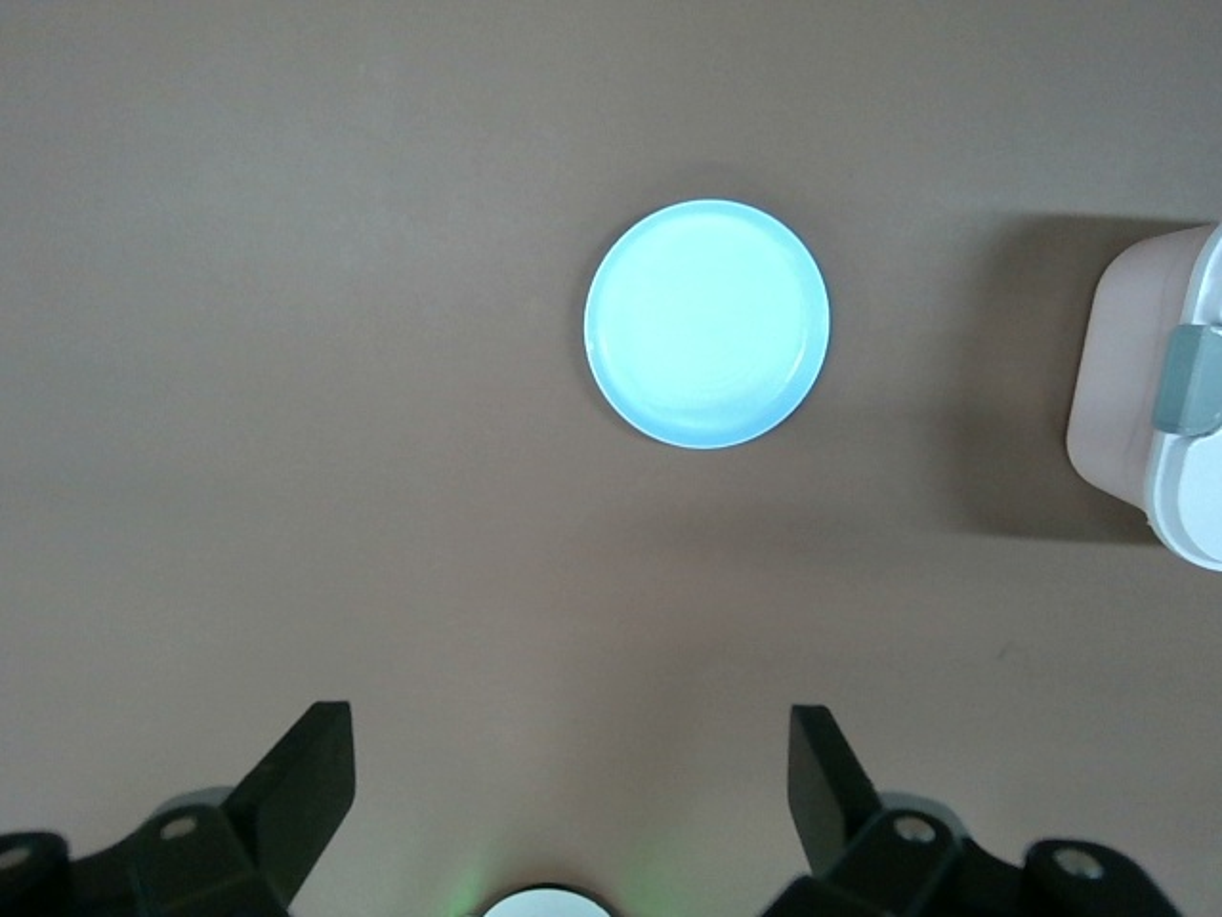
How far away does the blue plate near column 707, row 306 sit from the point where this was shot? Write numbers in words.
Answer:
fifty-seven centimetres
Ignore everything else; how wide is the blue plate near column 707, row 306? Write numbers in words.
Answer:
eighteen centimetres
